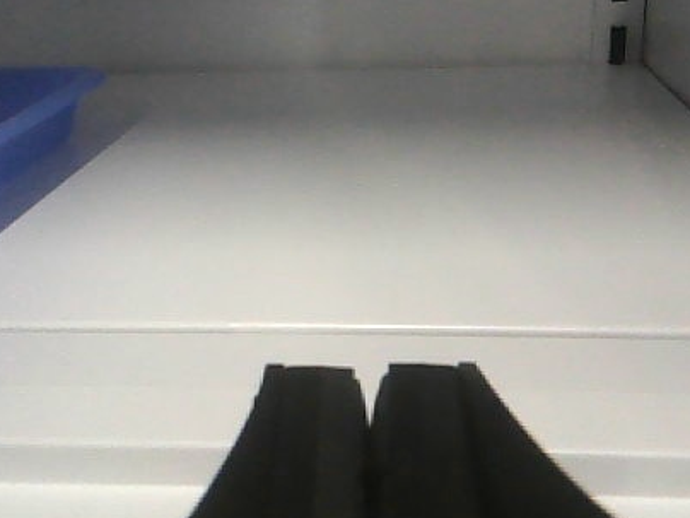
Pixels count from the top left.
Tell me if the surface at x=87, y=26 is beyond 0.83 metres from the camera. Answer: No
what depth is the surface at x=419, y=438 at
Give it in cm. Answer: It's about 10.4 centimetres away.
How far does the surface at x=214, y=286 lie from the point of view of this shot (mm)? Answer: That's 281 millimetres.
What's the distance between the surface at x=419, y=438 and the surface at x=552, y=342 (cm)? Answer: Best guess: 14.5 centimetres.
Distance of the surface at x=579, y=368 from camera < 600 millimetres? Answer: Yes
